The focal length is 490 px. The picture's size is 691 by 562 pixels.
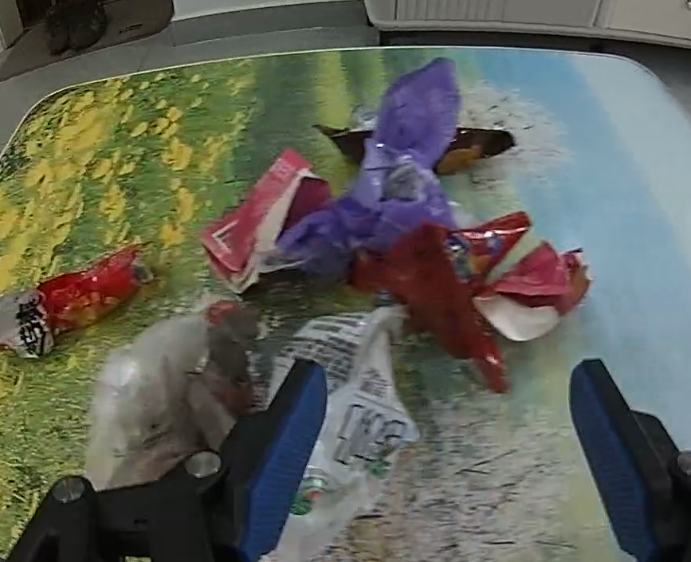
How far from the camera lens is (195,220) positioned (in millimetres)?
275

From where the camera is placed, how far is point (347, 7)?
52.61 inches

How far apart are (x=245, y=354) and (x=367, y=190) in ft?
0.26

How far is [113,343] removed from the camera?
0.750 feet

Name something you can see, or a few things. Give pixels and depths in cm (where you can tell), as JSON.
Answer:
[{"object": "red-and-white snack packet", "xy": [58, 308], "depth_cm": 22.1}, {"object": "pink-and-white carton", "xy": [265, 213], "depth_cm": 23.5}, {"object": "picture-printed table", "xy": [656, 197], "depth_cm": 26.7}, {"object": "brown packet", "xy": [473, 145], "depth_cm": 27.3}, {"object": "white printed bag", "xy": [361, 420], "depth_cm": 15.1}, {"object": "crumpled clear bag", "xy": [170, 396]}]

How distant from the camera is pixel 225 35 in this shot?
4.555ft

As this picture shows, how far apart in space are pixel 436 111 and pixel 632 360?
0.501ft

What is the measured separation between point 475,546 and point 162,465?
12.3 centimetres

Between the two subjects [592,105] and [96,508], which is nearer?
[96,508]

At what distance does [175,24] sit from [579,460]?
1600 mm

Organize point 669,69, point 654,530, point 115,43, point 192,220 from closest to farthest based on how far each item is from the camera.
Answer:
point 654,530 < point 192,220 < point 669,69 < point 115,43

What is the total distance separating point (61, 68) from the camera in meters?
1.41

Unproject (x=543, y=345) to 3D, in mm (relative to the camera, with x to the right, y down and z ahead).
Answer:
(92, 32, 214)

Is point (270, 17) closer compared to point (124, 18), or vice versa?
point (270, 17)

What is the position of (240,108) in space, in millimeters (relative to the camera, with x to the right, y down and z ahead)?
(-81, -123, 339)

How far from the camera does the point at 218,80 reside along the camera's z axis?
36.4 cm

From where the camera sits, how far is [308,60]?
0.37 m

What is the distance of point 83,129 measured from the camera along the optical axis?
1.116ft
